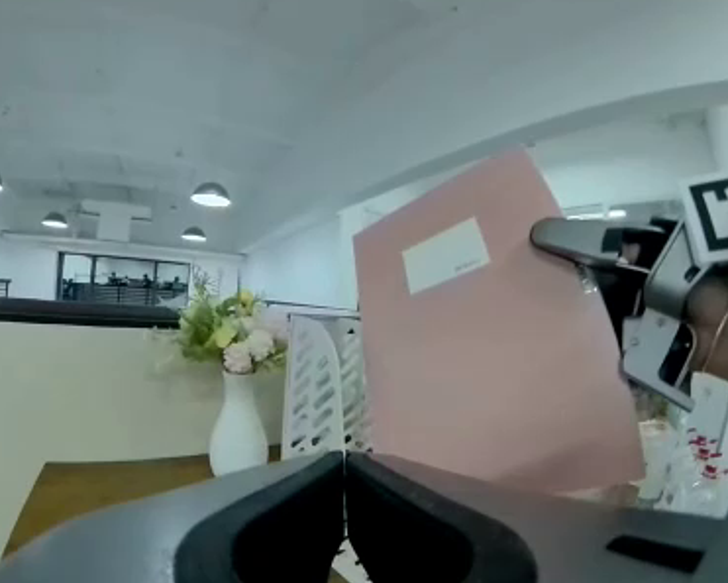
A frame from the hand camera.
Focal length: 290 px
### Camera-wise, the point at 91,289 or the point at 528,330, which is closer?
The point at 528,330

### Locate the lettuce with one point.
I can't see the lettuce here.

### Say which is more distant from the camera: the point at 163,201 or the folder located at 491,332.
The point at 163,201

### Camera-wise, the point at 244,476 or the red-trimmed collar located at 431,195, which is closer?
I don't see a red-trimmed collar.

